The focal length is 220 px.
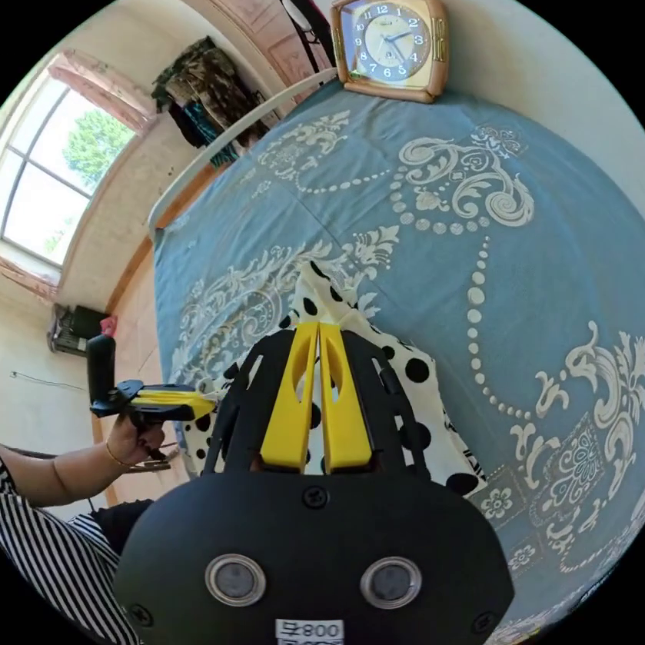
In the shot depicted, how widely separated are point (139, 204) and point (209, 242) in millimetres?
2744

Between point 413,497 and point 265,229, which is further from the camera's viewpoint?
point 265,229

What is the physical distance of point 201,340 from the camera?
346 mm

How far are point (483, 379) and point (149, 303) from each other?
97.68 inches

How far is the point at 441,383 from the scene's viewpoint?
19.3cm

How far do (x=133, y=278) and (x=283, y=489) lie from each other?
357.6 cm

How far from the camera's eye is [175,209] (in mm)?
2109

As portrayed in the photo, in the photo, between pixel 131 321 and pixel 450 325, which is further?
pixel 131 321

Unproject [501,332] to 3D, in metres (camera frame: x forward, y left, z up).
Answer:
(0.180, -0.186, -0.008)

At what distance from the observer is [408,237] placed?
0.252 metres

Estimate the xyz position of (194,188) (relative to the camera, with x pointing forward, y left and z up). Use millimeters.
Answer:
(2046, 1531, 1640)

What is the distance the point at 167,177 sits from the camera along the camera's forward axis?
179.6 centimetres

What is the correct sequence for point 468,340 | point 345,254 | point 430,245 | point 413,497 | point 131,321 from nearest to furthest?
point 413,497
point 468,340
point 430,245
point 345,254
point 131,321

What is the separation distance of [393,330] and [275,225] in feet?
0.899

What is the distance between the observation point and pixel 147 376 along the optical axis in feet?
4.610

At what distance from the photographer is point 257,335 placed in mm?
300

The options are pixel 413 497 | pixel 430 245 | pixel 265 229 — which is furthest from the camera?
pixel 265 229

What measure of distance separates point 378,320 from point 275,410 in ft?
0.618

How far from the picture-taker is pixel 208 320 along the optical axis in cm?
35.4

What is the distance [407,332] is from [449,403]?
3.38 inches

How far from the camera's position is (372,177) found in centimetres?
30.5

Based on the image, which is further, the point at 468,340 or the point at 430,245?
the point at 430,245

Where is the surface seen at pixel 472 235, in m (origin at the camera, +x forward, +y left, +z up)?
(0.218, -0.185, 0.107)
